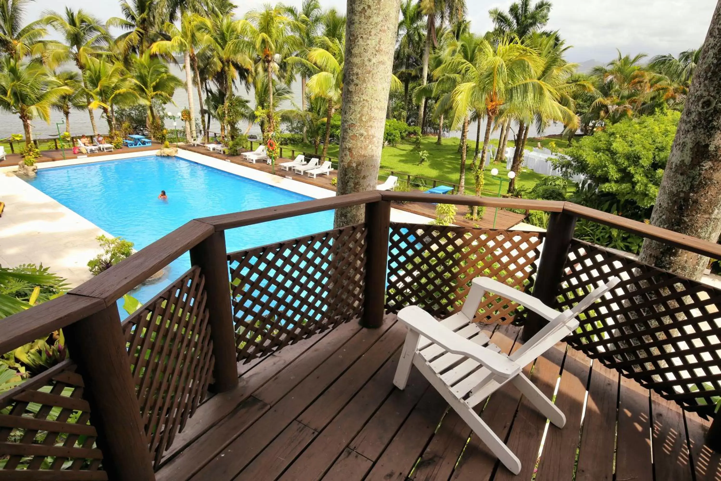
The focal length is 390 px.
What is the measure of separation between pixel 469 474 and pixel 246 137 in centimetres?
2078

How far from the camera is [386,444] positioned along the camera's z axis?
2109mm

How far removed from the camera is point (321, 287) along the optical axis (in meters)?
2.72

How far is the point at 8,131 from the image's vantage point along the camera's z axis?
121ft

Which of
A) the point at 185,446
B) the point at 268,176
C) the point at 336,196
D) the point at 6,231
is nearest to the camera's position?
the point at 185,446

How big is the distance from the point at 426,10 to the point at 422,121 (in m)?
7.47

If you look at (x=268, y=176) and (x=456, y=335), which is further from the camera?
(x=268, y=176)

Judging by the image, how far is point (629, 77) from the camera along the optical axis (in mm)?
24969

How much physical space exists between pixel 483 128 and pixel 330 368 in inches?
1538

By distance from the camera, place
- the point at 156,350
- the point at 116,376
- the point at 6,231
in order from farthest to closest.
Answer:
the point at 6,231
the point at 156,350
the point at 116,376

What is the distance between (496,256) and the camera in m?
2.89

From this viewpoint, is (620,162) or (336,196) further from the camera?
(620,162)

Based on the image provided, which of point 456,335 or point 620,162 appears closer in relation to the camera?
point 456,335

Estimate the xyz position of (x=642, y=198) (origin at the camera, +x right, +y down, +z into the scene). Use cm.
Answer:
(802, -119, 1110)

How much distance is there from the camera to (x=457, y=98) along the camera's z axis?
495 inches

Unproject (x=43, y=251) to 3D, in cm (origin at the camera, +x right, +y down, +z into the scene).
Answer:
(-767, 26, 943)

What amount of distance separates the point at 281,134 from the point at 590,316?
22274mm

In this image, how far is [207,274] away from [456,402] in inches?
57.8

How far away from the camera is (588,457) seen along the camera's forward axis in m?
2.09

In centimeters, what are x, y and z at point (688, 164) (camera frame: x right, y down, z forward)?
(276, -64, 328)

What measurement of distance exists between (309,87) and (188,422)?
47.6 ft

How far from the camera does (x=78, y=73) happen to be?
890 inches

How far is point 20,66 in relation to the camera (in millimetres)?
16609
